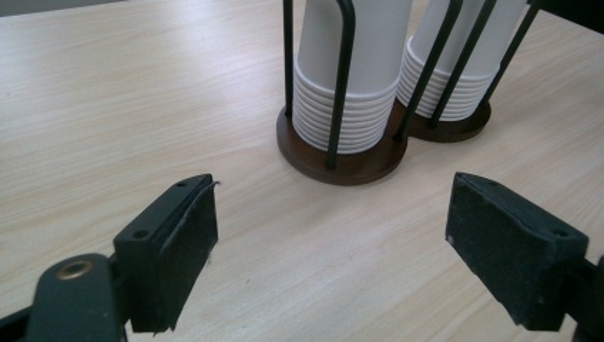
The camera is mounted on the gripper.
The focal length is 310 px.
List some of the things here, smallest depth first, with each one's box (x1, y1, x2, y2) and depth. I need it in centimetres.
white paper cup: [298, 0, 412, 94], 16.9 cm
white paper cup: [412, 0, 526, 76], 21.9 cm
cup holder rack: [276, 0, 546, 185], 22.2 cm

